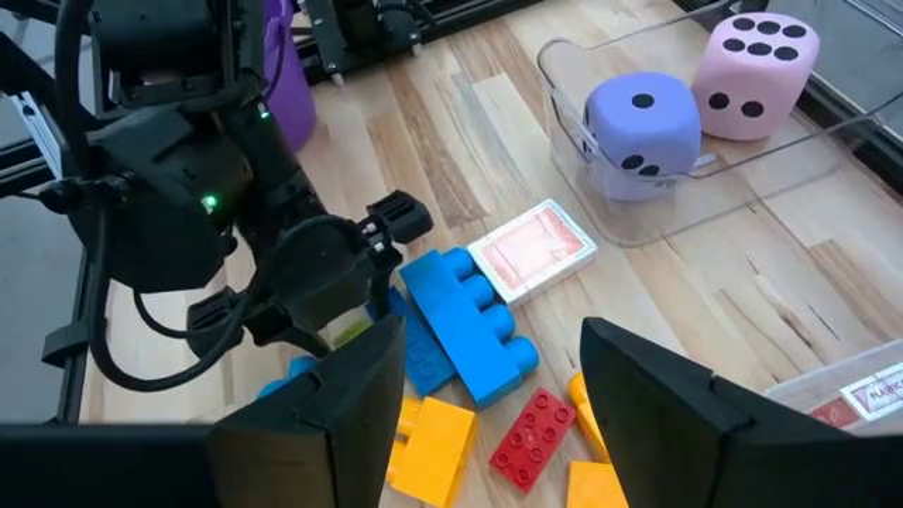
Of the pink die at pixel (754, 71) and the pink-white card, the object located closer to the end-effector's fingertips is the pink-white card.
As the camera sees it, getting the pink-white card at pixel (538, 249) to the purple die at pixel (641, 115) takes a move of 0.08 meters to the right, 0.10 meters up and 0.03 meters back.
